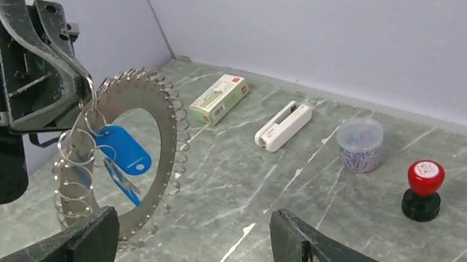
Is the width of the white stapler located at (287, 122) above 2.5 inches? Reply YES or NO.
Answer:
NO.
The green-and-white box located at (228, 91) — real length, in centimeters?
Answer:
I'd guess 11.9 centimeters.
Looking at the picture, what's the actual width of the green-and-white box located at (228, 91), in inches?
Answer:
Close to 2.4 inches.
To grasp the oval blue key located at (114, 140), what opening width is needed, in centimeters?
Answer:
Something like 2.0 centimeters.
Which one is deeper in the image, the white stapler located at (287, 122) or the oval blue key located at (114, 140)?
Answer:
The white stapler is further.
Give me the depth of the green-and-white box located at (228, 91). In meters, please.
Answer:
Roughly 0.674 meters.
